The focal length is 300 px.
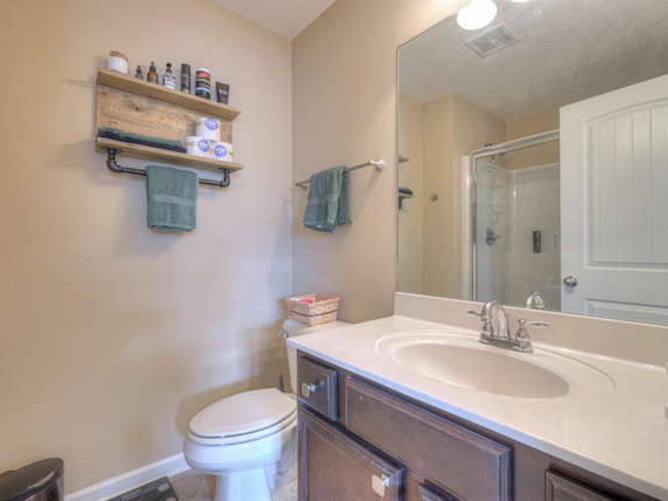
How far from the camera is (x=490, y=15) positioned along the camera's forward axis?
1.04 m

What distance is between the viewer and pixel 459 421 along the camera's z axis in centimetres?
56

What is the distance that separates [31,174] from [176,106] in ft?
2.20

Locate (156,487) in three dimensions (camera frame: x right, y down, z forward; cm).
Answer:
(-83, 111, 142)

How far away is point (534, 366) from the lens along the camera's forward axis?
2.53 ft

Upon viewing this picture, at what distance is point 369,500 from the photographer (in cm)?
70

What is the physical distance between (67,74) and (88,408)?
1443mm

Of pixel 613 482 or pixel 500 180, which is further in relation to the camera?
pixel 500 180

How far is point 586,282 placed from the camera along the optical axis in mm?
859

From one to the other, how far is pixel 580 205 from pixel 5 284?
203 cm

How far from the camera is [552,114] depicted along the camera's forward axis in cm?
92

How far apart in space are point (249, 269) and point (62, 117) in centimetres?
105

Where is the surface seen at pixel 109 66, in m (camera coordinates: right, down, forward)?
(-0.96, -0.79, 1.30)

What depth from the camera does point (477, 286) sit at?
1089 millimetres

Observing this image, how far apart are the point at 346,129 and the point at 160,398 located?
1.65 m

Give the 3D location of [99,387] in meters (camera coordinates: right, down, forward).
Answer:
(-1.05, 0.61, 1.36)

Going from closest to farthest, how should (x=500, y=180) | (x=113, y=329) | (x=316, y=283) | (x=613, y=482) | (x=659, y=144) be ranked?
(x=613, y=482) → (x=659, y=144) → (x=500, y=180) → (x=113, y=329) → (x=316, y=283)

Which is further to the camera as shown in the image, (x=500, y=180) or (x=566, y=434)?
(x=500, y=180)

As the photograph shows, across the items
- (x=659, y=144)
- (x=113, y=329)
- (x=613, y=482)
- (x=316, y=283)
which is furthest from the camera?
(x=316, y=283)

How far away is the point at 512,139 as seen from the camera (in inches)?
39.5

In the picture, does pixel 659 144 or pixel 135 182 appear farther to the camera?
pixel 135 182

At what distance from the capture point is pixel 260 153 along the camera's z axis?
5.96 ft

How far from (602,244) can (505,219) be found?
0.27 metres
